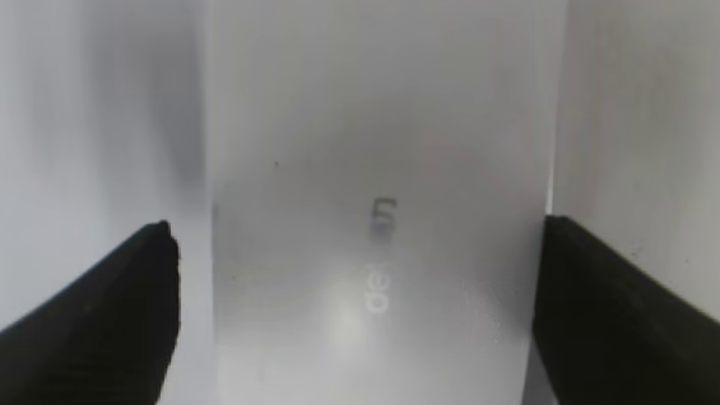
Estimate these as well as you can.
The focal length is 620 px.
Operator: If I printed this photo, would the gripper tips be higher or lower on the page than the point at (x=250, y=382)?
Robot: higher
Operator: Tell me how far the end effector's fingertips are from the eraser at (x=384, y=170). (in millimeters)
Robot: 21mm
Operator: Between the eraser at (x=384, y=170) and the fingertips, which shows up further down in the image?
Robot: the fingertips
